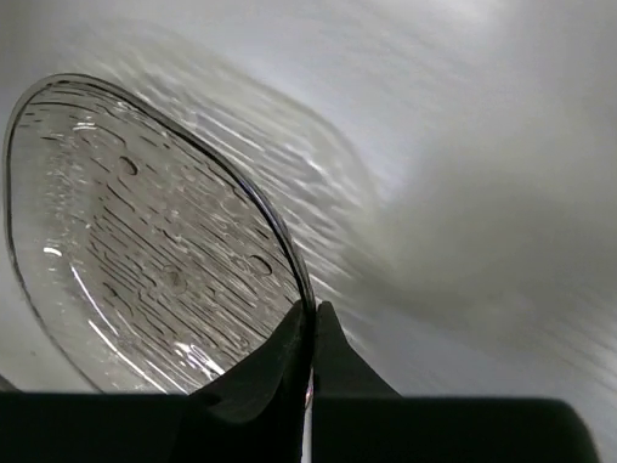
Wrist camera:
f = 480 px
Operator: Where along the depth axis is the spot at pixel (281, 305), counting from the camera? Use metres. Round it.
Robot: 0.16 m
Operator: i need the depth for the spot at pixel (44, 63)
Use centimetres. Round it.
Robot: 17 cm
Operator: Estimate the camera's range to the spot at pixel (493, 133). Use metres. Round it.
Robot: 0.12 m
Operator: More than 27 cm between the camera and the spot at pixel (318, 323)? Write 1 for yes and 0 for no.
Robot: 0
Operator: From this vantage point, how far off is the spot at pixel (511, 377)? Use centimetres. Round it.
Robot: 14 cm
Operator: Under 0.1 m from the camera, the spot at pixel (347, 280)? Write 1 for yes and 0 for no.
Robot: 0
